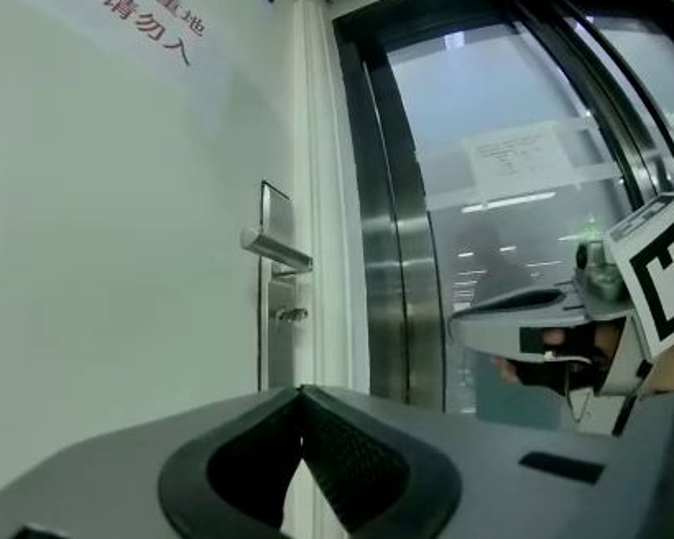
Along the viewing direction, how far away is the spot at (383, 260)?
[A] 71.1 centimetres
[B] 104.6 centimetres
A
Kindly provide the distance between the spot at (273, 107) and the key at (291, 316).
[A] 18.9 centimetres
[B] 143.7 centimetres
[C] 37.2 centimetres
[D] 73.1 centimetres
C
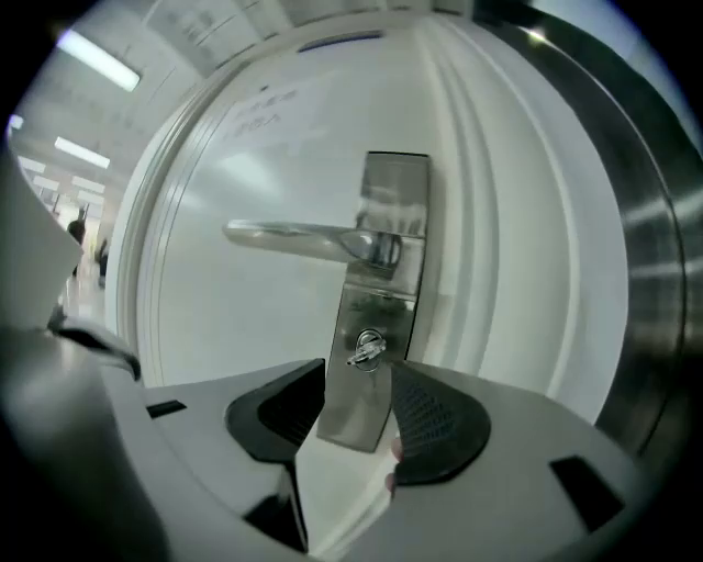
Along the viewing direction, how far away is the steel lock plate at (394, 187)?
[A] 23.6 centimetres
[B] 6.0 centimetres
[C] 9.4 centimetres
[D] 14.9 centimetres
D
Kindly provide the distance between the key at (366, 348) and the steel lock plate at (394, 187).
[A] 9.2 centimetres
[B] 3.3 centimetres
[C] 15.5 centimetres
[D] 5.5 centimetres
C
